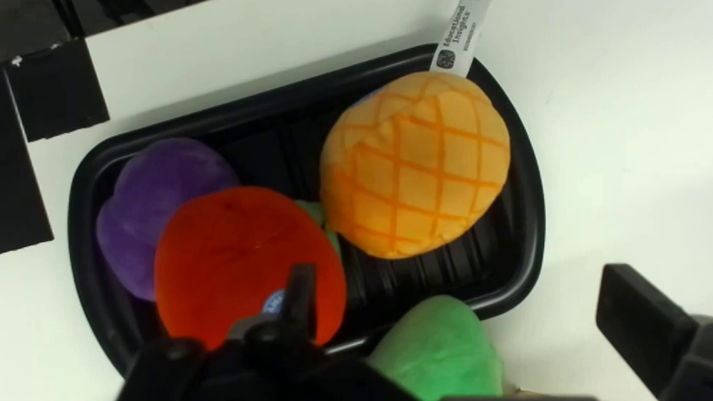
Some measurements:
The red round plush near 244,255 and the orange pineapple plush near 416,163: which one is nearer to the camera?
The red round plush
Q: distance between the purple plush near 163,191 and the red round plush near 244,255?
3.0 inches
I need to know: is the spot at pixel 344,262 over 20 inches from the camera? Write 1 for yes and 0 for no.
0
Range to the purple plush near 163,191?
9.5 inches
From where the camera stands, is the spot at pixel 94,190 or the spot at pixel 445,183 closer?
The spot at pixel 445,183
